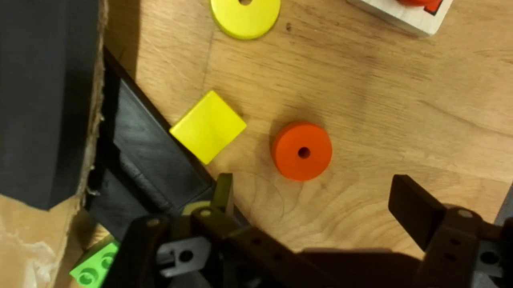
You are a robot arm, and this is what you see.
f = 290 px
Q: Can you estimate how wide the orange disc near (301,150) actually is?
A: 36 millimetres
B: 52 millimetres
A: A
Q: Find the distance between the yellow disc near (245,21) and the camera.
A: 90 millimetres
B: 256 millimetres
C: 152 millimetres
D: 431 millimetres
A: C
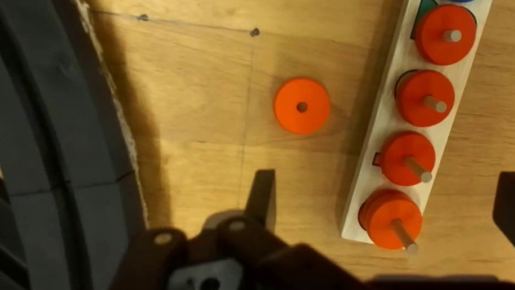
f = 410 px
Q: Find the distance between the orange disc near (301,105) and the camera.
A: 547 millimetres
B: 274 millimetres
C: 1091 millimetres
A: B
